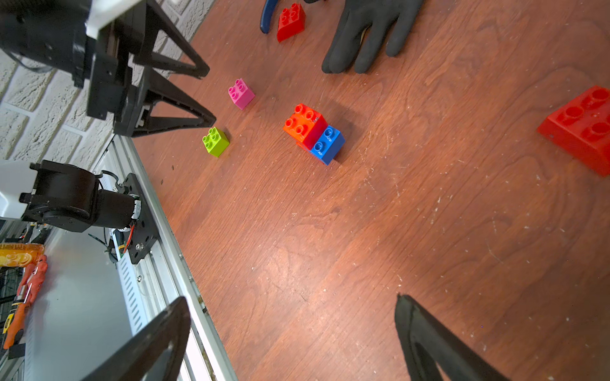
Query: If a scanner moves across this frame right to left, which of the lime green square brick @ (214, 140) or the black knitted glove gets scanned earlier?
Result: The black knitted glove
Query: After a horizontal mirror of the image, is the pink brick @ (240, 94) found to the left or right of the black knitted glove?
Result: Right
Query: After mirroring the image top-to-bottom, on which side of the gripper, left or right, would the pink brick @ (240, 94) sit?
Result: Left
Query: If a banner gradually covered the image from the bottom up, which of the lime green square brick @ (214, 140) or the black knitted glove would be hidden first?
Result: The lime green square brick
